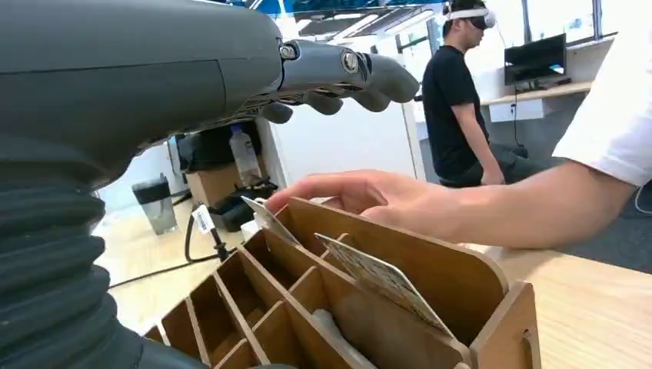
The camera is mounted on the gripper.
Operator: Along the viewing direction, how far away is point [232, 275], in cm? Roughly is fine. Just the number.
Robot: 26
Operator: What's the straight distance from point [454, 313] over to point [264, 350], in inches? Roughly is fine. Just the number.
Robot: 4
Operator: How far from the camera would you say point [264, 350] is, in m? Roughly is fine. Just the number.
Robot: 0.17
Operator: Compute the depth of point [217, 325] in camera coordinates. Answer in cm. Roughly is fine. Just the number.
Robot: 25
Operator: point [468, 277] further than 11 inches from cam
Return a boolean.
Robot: false
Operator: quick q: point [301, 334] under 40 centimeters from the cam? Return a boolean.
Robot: true
